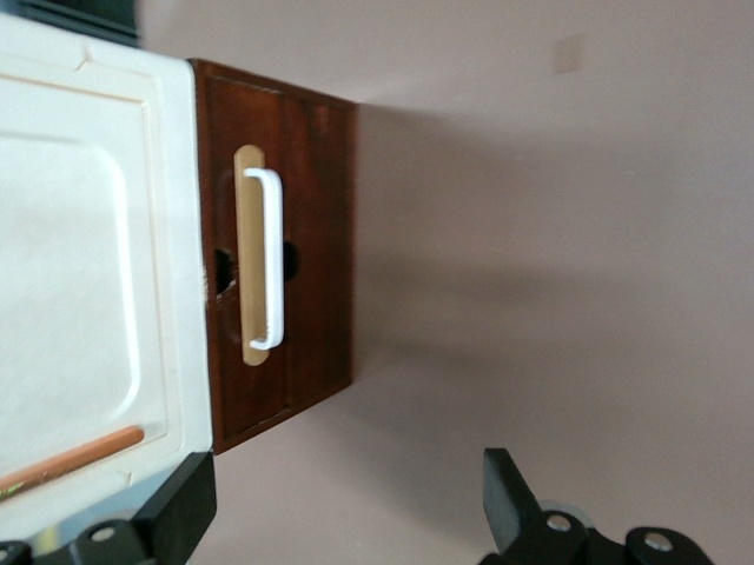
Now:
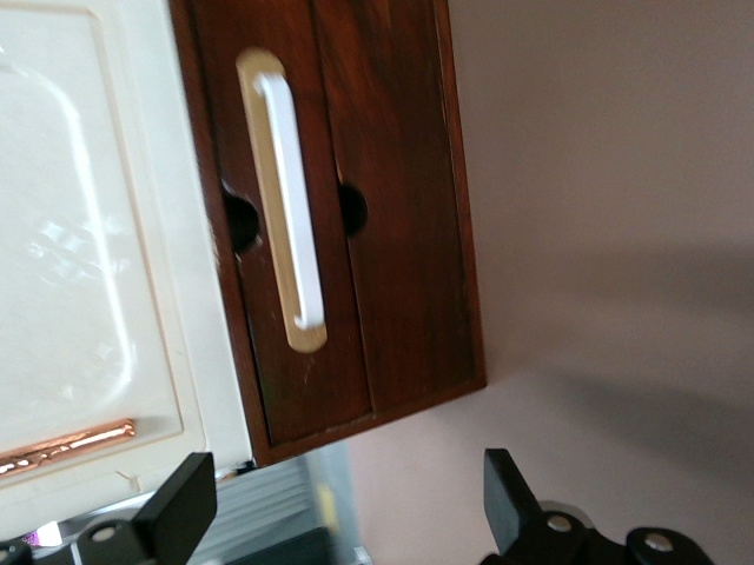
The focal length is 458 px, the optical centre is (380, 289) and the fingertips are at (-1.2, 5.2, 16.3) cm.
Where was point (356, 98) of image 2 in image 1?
[301, 182]
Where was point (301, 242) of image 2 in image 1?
[274, 288]
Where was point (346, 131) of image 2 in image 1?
[294, 205]
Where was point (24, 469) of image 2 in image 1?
[49, 476]
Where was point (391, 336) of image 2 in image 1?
[304, 351]
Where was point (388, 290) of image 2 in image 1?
[305, 318]
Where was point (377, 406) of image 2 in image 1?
[291, 403]
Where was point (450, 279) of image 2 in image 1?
[339, 310]
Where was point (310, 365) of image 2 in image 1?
[254, 375]
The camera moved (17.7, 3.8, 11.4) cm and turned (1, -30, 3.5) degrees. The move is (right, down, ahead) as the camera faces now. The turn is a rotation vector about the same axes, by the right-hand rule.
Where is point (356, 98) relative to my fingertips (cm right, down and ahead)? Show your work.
Same point in image 1: (301, 182)
Lens distortion: small
Corrected for the turn = (301, 182) rotated by (-1, 30, -3.5) degrees = (542, 183)
Shift in x = 542 - 356 = 186 px
Pixels from centre = 542 - 380 = 162 px
Depth = (focal length * move right - pixels from centre * move ahead) / shift = (458 * 17.7 - 162 * 11.4) / 186 = (8106.6 - 1846.8) / 186 = 6259.8 / 186 = 33.7 cm
Right of the camera = (x - centre x) * depth / focal length = (356 - 380) * 33.7 / 458 = -1.8 cm
Down from the camera = (y - centre y) * depth / focal length = (98 - 289) * 33.7 / 458 = -14.1 cm
Offset = (right, down, depth) - fingertips = (-1.8, -14.1, 33.7) - (-1.2, 5.2, 16.3) = (-0.6, -19.3, 17.4) cm
Between the fingers? no
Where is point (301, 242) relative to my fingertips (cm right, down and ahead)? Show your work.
Same point in image 1: (274, 288)
Lens distortion: small
Corrected for the turn = (274, 288) rotated by (-1, 30, -3.5) degrees = (520, 295)
Shift in x = 520 - 301 = 219 px
Pixels from centre = 520 - 380 = 140 px
Depth = (focal length * move right - pixels from centre * move ahead) / shift = (458 * 17.7 - 140 * 11.4) / 219 = (8106.6 - 1596) / 219 = 6510.6 / 219 = 29.7 cm
Right of the camera = (x - centre x) * depth / focal length = (301 - 380) * 29.7 / 458 = -5.1 cm
Down from the camera = (y - centre y) * depth / focal length = (242 - 289) * 29.7 / 458 = -3.0 cm
Offset = (right, down, depth) - fingertips = (-5.1, -3.0, 29.7) - (-1.2, 5.2, 16.3) = (-3.9, -8.2, 13.4) cm
Between the fingers? no
